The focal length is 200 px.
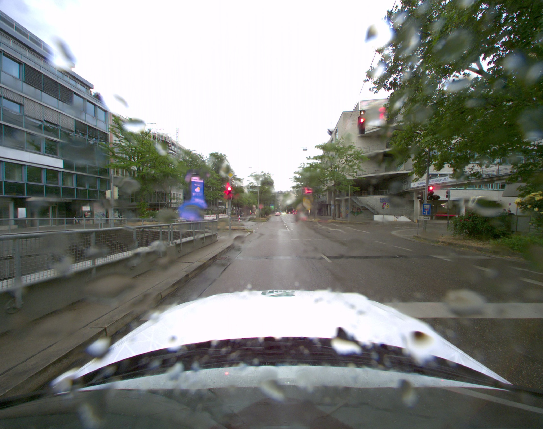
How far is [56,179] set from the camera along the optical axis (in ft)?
87.2

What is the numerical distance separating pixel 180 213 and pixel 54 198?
55.5 ft

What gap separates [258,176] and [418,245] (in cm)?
3776

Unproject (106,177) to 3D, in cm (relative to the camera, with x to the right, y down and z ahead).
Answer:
(-2320, -485, 2794)

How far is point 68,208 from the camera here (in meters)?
23.6

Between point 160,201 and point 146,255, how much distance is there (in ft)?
130

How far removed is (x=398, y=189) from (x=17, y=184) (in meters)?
47.0

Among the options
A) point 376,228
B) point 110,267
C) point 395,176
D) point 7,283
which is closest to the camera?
point 110,267

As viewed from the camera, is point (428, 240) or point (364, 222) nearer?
point (428, 240)

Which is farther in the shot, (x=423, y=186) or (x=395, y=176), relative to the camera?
(x=395, y=176)

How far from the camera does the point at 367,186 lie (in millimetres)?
58404

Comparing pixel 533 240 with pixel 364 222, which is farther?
pixel 364 222

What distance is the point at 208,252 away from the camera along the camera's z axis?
7530 mm

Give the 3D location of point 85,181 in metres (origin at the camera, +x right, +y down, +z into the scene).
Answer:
(-26.93, -4.51, 28.78)

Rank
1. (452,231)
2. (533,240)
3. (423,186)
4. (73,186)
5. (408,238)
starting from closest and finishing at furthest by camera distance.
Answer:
1. (533,240)
2. (452,231)
3. (408,238)
4. (73,186)
5. (423,186)

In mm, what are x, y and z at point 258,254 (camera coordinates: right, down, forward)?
(-649, 1572, 7800)

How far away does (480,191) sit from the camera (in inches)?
1298

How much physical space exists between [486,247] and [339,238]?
6.39m

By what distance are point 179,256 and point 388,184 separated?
157 ft

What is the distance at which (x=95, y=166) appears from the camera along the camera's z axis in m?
26.2

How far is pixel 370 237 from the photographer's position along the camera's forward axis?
1334 centimetres

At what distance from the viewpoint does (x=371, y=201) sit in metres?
40.5

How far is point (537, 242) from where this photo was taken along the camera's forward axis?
21.9ft
